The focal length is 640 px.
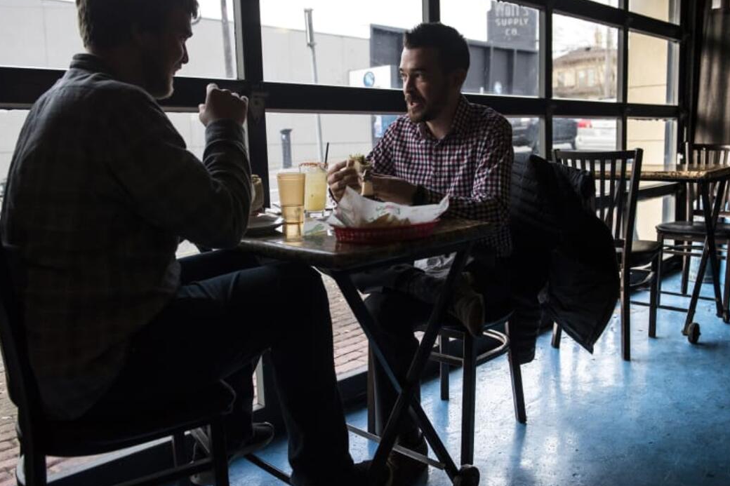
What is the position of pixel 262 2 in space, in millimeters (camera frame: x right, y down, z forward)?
(-352, -825, 2177)

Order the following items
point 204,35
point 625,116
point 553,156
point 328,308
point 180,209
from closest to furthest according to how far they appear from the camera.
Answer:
point 180,209 < point 328,308 < point 204,35 < point 553,156 < point 625,116

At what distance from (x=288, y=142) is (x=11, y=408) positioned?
1.31 metres

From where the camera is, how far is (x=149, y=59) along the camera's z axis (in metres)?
1.31

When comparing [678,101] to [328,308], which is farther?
[678,101]

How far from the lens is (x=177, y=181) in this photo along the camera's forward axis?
44.8 inches

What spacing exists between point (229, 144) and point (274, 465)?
3.97 ft

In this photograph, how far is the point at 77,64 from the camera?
124 centimetres

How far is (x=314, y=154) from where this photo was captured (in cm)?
242

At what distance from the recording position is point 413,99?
6.83 feet

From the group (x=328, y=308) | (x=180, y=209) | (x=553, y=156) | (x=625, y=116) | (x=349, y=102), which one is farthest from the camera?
(x=625, y=116)

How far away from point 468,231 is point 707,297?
10.7ft

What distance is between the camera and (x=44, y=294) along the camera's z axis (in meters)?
1.11

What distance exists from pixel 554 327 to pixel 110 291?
2.61 meters

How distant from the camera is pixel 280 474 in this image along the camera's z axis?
5.76ft

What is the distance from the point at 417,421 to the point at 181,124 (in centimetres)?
120

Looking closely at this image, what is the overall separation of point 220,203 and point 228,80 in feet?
3.38

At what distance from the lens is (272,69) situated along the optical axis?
2.25 metres

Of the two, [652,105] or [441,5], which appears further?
[652,105]

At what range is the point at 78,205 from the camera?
3.60 feet

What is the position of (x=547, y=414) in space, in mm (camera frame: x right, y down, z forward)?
(696, 652, 2449)

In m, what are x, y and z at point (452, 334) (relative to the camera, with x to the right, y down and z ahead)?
(0.29, 0.31, 2.14)

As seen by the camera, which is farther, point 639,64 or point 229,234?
point 639,64
